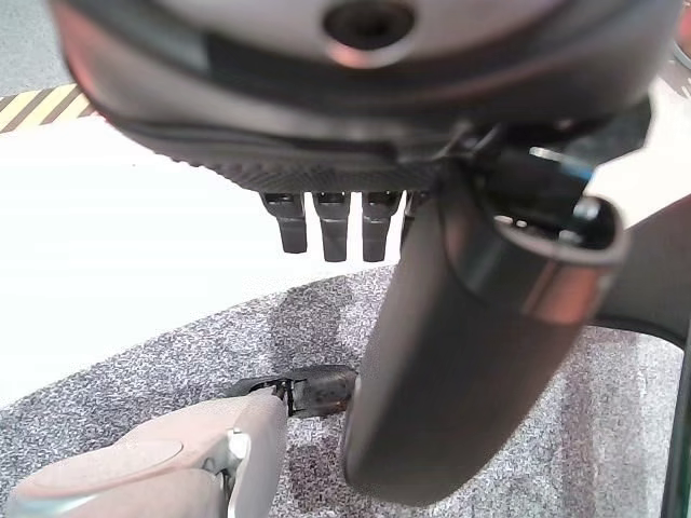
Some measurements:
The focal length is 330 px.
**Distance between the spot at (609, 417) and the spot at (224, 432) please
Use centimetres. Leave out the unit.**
66.1

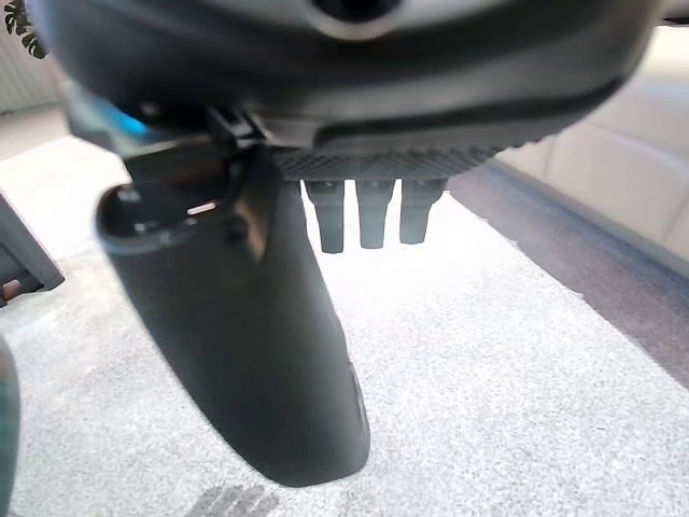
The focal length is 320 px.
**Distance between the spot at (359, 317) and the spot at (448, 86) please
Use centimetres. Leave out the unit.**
57.0

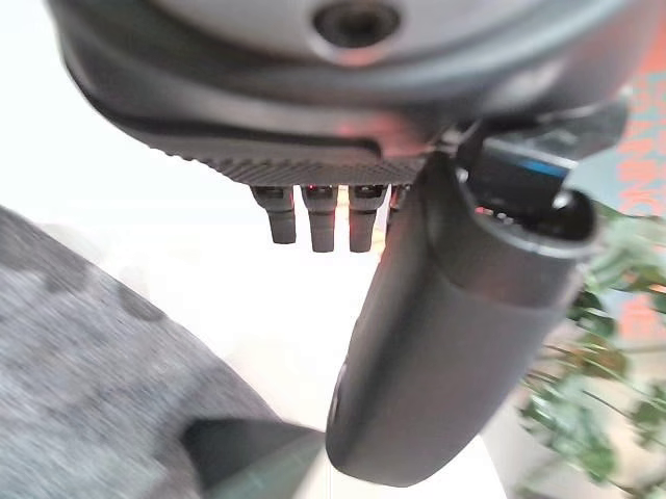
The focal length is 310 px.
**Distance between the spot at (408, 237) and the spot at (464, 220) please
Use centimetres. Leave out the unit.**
1.3

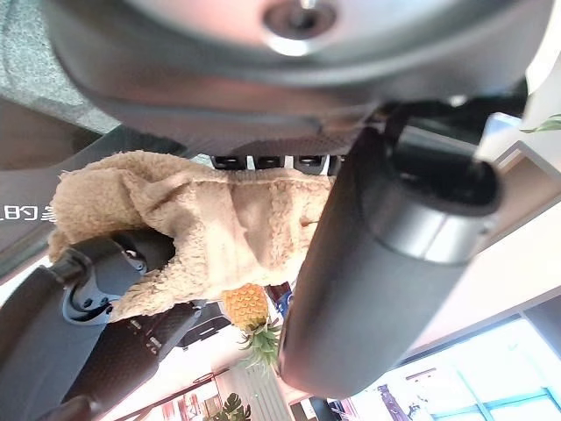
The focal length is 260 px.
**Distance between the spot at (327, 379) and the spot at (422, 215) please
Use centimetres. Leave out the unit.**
6.2

